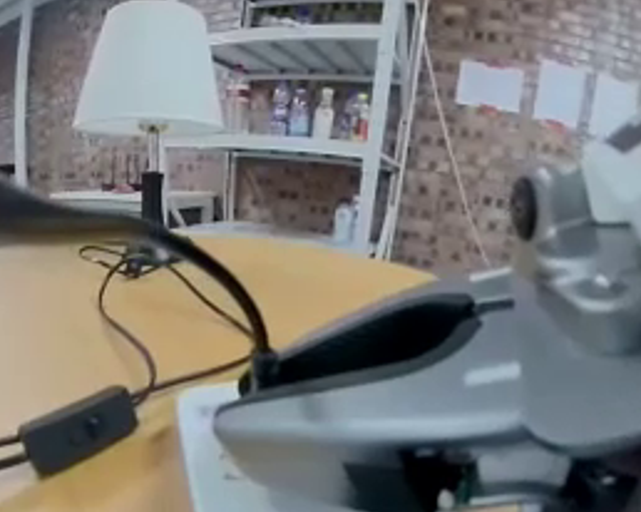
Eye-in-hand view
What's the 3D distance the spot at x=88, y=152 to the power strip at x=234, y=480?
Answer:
~9.3 feet
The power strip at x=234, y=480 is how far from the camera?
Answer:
~0.4 feet
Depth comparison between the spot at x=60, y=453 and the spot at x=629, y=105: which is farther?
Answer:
the spot at x=629, y=105
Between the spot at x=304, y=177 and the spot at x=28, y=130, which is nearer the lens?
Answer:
the spot at x=304, y=177
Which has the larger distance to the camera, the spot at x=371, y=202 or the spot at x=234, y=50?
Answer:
the spot at x=234, y=50
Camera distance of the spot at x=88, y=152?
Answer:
~7.7 feet
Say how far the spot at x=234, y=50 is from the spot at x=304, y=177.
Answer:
~2.2 feet
